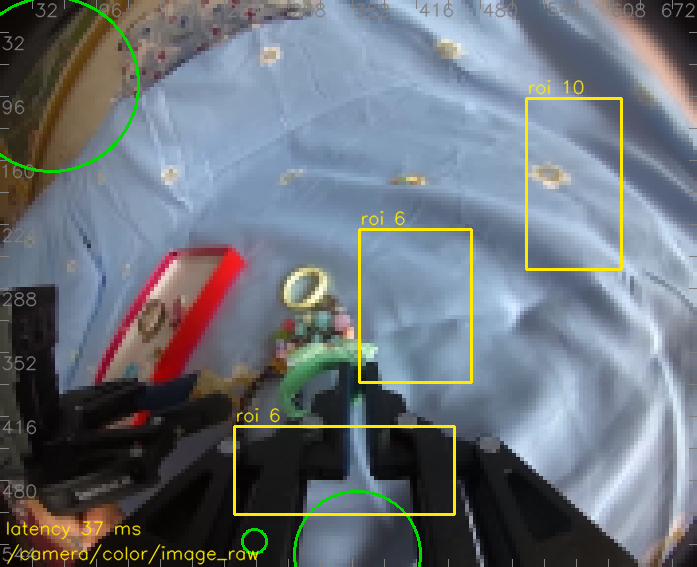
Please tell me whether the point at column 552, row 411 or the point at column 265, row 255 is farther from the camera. The point at column 265, row 255
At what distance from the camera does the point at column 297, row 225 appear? 26.1 cm
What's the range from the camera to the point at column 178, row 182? 44.2 cm
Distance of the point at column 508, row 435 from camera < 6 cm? No
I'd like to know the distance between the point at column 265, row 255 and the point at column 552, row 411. 27.1 cm
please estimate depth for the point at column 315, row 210 26.9 cm
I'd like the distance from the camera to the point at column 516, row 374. 11.3 cm
